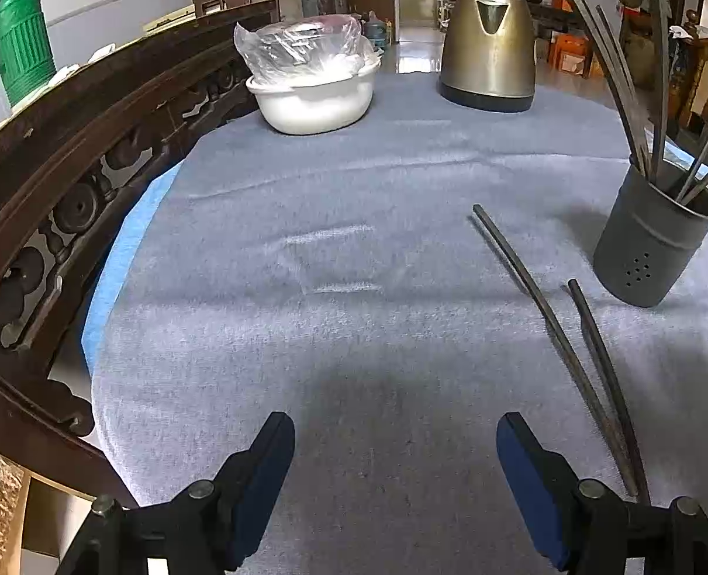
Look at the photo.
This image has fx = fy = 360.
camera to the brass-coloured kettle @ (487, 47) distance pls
~40.3 centimetres
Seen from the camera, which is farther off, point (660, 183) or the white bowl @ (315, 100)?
the white bowl @ (315, 100)
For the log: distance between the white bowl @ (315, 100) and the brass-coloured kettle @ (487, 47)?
~25.7 centimetres
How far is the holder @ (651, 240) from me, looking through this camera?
~17.7 centimetres
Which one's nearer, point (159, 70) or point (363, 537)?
point (363, 537)
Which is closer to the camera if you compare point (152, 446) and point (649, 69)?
point (152, 446)
